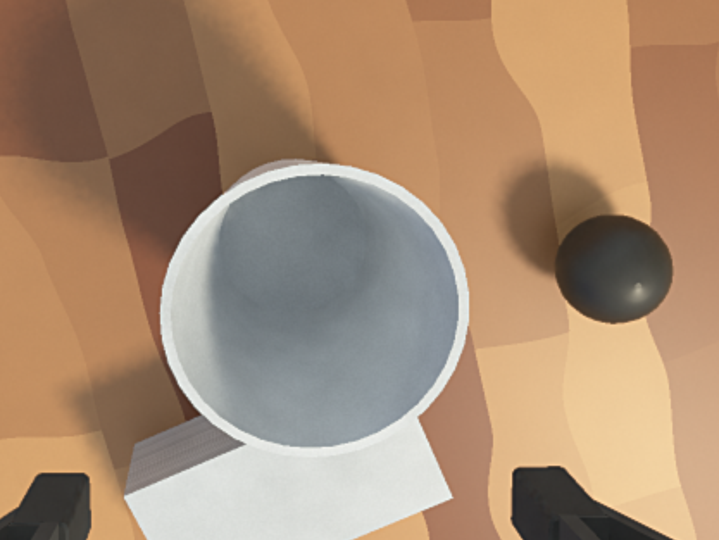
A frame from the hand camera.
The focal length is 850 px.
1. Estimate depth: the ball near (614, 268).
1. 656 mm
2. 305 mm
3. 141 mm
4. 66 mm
2
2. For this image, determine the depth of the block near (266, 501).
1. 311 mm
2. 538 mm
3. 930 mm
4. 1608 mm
1
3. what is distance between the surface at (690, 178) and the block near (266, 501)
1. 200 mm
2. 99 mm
1
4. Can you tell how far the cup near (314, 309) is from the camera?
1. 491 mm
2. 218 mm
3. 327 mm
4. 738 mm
3
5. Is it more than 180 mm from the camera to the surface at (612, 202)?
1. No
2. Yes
2
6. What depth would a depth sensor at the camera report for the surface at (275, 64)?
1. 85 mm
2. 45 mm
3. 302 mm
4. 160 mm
3
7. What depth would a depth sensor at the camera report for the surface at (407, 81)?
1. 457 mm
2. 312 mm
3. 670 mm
2
